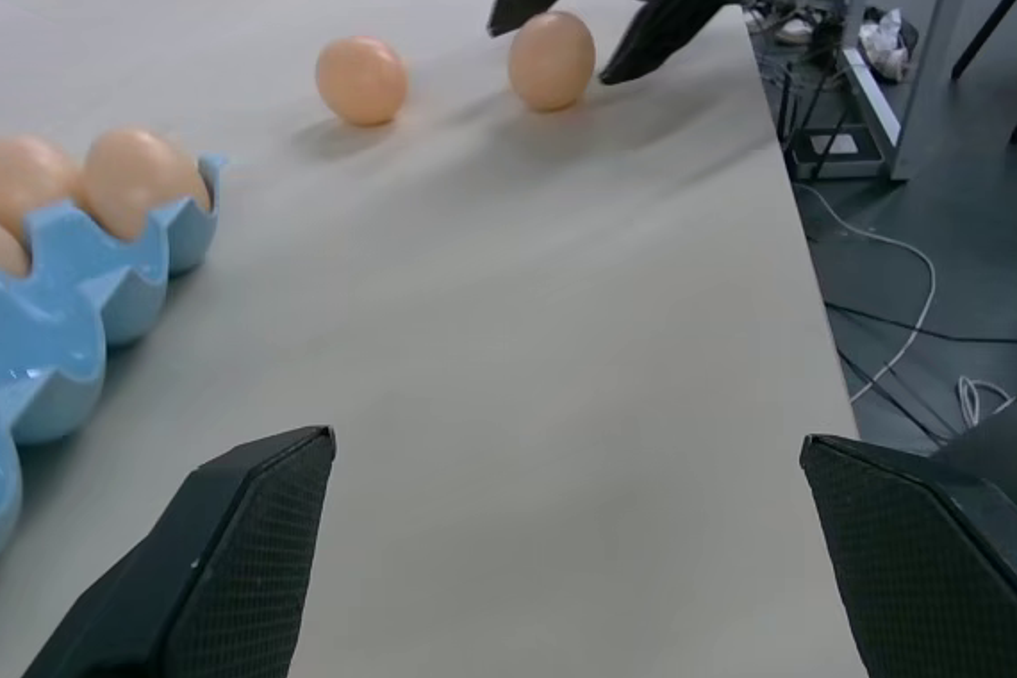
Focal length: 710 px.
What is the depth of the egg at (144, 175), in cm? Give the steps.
True size ~ 4.2 cm
Edge pixels: (88, 198), (191, 157)
Size in the image = sqrt((191 - 88)**2 + (198 - 157)**2) = 111 px
Distance from the camera = focal length * true size / size in the image = 710 * 4.2 / 111 = 26.9 cm
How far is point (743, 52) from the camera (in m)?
0.387
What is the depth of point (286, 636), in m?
0.082
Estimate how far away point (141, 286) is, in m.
0.236
